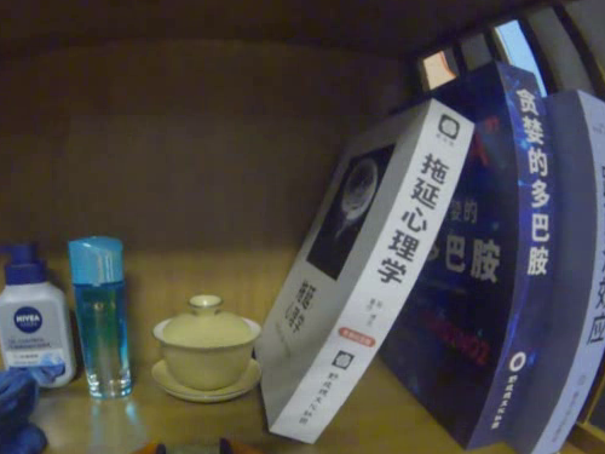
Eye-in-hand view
Question: Quick sanity check: the lidded teacup at 206,343 more than 50cm out from the camera?
A) Yes
B) No
Answer: B)

Question: Camera-to-pixel 412,268 range?
A) 21.1cm
B) 10.7cm
C) 41.5cm
Answer: A)

Question: Please report the distance between the lens and pixel 170,268.
A) 19.3cm
B) 58.1cm
C) 33.5cm
D) 11.1cm
Answer: C)

Question: Which is at less depth: pixel 205,149 or pixel 514,271?
A) pixel 514,271
B) pixel 205,149
Answer: A)

Question: Which one is less deep in the scene, pixel 459,230 or pixel 528,264?
A) pixel 459,230
B) pixel 528,264
Answer: B)

